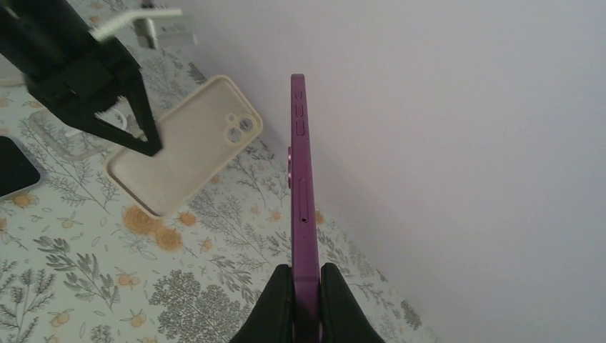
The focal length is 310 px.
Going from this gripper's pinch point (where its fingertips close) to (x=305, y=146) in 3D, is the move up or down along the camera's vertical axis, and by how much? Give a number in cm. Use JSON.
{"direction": "up", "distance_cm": 4.5}

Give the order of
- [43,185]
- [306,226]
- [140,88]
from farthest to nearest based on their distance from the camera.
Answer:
[43,185] → [140,88] → [306,226]

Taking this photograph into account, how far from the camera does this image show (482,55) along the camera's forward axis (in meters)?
0.352

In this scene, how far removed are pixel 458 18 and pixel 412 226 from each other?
0.309m

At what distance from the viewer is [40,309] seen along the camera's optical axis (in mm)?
293

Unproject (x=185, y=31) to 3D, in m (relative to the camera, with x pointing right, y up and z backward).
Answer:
(-0.101, 0.122, -0.259)

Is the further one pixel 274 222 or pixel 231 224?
pixel 274 222

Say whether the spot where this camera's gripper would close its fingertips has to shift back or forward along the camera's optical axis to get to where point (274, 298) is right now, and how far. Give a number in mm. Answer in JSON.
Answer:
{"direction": "back", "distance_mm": 25}

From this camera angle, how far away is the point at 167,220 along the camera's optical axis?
40.6 cm

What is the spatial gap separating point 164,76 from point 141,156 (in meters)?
0.286

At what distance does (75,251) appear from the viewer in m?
0.331

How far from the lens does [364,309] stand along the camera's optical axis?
52.1 cm

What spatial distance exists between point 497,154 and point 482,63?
0.119 m

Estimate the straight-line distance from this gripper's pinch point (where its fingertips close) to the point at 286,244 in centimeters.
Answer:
41.2

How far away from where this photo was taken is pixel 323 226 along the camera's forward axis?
56.6cm

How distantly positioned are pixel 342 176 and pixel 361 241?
0.139m

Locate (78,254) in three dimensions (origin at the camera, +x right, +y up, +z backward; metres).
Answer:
(-0.247, -0.088, -0.331)

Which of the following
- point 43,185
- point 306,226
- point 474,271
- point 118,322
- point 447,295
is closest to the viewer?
point 306,226

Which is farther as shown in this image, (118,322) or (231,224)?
(231,224)

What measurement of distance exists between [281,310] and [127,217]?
38.1 cm

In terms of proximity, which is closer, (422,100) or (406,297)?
(422,100)

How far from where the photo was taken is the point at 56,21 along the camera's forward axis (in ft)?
0.670

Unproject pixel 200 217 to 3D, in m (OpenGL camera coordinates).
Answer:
(-0.148, -0.062, -0.436)

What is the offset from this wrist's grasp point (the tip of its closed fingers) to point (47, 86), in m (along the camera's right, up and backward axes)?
(-0.171, 0.091, -0.104)

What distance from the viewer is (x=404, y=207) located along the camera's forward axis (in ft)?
1.640

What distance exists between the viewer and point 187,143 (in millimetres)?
311

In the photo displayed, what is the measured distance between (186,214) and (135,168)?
14.5 cm
